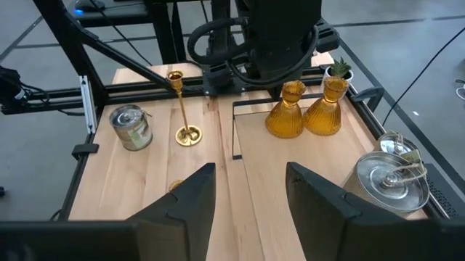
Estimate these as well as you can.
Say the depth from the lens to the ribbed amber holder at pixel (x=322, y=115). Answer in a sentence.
From the viewpoint of this photo, the ribbed amber holder at pixel (x=322, y=115) is 41.4cm away.

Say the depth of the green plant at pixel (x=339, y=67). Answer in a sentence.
From the viewpoint of this photo, the green plant at pixel (x=339, y=67) is 65.1cm away.

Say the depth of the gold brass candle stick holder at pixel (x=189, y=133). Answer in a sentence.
From the viewpoint of this photo, the gold brass candle stick holder at pixel (x=189, y=133) is 61.2cm away.

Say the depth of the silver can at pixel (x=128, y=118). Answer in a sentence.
From the viewpoint of this photo, the silver can at pixel (x=128, y=118) is 53.8cm away.

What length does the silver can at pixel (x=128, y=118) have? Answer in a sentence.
Tip to tip, the silver can at pixel (x=128, y=118) measures about 11.1cm.

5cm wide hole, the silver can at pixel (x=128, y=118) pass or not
no

